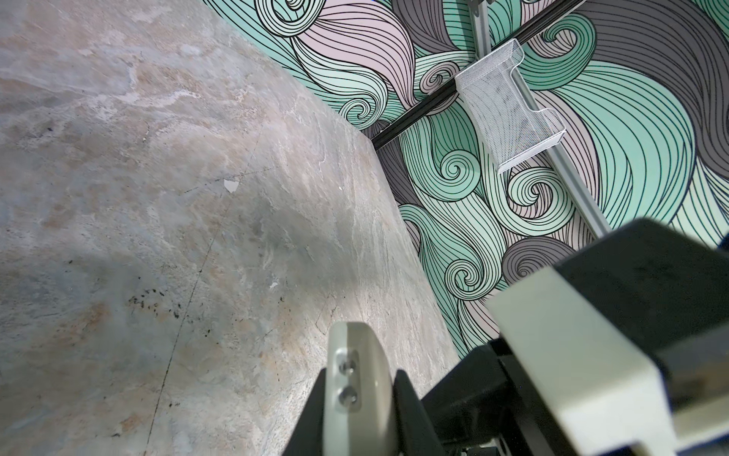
depth to the point at column 620, row 75: 59.7cm
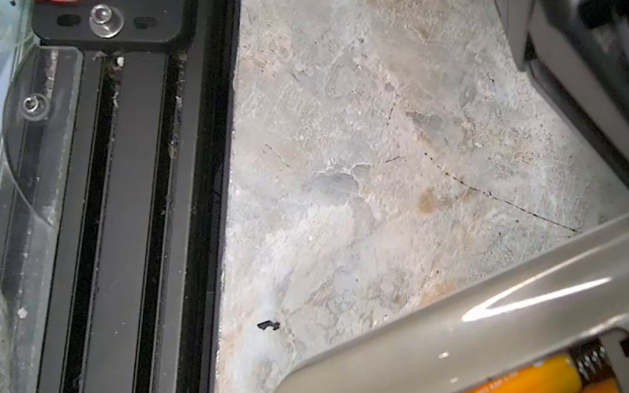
depth to the point at column 0, row 337: 25.2cm
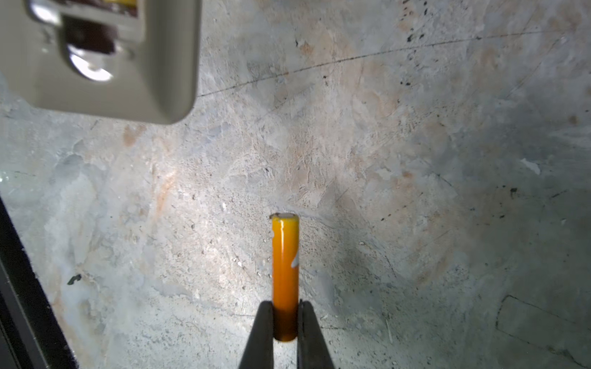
depth to the point at column 211, row 11: 15.1cm
